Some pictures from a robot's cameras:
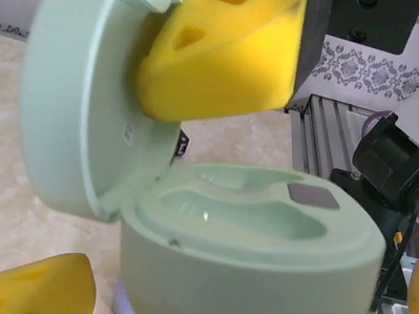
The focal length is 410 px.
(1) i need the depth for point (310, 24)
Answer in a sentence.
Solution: I'd estimate 88 millimeters.
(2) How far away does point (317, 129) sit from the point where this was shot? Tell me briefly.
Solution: Close to 659 millimeters.
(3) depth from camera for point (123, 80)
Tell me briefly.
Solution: Depth: 79 millimeters.
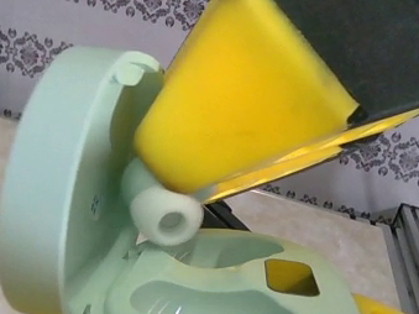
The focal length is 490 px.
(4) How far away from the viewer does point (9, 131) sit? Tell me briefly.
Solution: 675 millimeters from the camera.
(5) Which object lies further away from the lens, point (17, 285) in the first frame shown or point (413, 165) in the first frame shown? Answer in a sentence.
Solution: The farther one is point (413, 165) in the first frame shown.
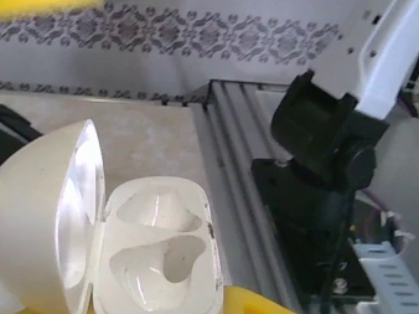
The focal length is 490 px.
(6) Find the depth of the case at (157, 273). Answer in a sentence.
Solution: That's 79 millimeters.
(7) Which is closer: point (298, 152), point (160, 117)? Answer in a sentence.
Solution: The closer one is point (298, 152).
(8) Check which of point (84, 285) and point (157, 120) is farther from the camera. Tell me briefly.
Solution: Point (157, 120), by depth.
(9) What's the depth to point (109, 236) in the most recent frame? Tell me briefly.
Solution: Around 82 millimeters.
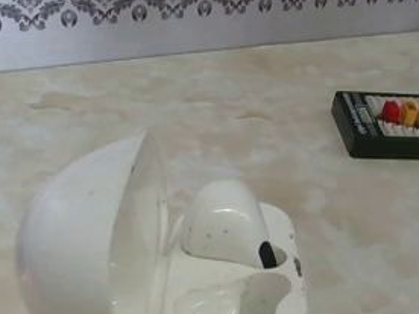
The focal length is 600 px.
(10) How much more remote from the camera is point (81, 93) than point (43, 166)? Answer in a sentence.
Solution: Depth difference is 79 millimeters.
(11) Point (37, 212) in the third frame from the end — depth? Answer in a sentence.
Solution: It's roughly 56 millimeters from the lens.
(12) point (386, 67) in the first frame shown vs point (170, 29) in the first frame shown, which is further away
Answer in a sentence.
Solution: Point (386, 67) in the first frame shown is further away.
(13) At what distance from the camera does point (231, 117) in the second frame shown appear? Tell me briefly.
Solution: 87 millimeters, roughly.
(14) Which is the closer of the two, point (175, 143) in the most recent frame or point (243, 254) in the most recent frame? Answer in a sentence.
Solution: The nearer one is point (243, 254) in the most recent frame.
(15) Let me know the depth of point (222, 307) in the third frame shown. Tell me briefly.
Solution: Roughly 74 millimeters.
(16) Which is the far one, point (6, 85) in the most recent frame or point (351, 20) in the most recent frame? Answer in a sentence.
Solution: Point (351, 20) in the most recent frame lies farther out.
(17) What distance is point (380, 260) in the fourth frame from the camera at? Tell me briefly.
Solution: Roughly 355 millimeters from the viewpoint.
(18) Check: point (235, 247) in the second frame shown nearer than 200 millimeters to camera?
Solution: Yes
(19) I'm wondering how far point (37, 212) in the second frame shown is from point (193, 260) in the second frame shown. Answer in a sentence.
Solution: The distance is about 44 millimeters.
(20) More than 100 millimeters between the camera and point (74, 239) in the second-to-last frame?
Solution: No
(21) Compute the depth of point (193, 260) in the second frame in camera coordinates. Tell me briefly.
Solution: About 95 millimeters from the camera.
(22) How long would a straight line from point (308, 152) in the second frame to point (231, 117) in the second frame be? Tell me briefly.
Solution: Around 19 millimeters.
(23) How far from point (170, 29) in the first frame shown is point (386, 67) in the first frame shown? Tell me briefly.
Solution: About 696 millimeters, straight-line.
